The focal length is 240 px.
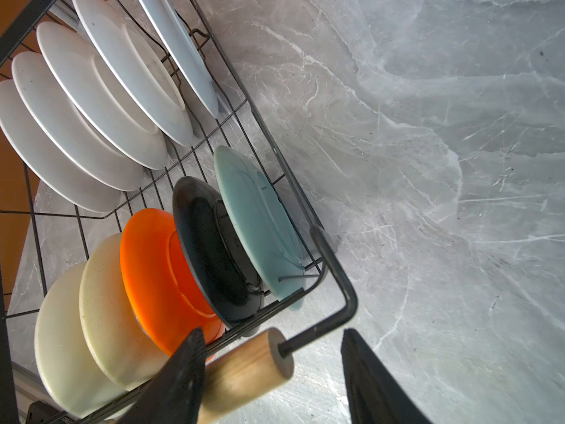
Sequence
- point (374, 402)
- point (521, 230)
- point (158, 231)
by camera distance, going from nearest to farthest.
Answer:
point (374, 402) < point (158, 231) < point (521, 230)

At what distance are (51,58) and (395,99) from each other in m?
0.359

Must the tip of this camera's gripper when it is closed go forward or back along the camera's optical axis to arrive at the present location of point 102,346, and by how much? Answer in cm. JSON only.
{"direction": "forward", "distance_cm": 8.1}

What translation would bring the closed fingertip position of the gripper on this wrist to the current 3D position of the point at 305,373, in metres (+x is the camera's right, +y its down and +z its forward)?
(0.028, 0.120, 0.175)

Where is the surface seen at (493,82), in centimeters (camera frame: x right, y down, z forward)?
(22.0, -12.7, 24.9)

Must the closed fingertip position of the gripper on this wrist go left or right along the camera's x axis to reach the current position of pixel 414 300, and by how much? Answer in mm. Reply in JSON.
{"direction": "right", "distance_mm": 136}

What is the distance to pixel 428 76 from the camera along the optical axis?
0.884ft

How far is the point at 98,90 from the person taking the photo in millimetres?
248

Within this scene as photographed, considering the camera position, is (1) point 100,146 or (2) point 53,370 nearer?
(2) point 53,370

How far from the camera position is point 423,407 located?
233 millimetres

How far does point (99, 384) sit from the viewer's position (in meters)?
0.186

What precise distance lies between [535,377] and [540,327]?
39 millimetres

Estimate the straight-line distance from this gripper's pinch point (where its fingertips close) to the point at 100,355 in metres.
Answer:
0.162

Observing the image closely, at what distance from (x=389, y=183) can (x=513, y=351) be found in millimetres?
176

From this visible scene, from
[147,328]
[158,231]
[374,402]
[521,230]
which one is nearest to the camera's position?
[374,402]

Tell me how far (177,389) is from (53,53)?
12.29 inches

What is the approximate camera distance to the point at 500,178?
236 mm

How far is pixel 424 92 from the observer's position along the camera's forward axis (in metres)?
0.268

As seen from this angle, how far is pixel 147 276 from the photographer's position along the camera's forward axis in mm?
181

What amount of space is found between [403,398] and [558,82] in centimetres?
33.2

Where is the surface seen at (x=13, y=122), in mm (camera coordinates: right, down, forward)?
(-268, -84, 229)

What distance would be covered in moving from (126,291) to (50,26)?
275 millimetres

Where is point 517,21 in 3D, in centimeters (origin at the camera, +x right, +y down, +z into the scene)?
(24.7, -18.8, 24.9)

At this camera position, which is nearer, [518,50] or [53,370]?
[53,370]

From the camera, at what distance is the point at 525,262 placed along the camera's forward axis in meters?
0.222

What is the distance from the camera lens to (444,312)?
0.237 meters

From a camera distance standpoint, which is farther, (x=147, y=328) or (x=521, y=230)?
(x=521, y=230)
